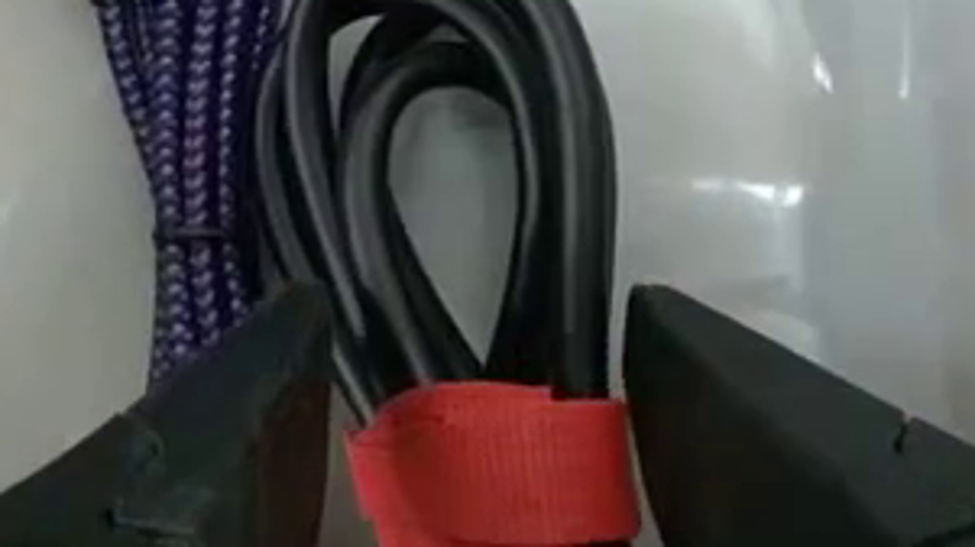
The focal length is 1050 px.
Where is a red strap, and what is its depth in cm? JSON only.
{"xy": [490, 467], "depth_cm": 9.8}
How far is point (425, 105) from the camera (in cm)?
13.7
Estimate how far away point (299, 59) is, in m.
0.121
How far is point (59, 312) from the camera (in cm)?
13.8
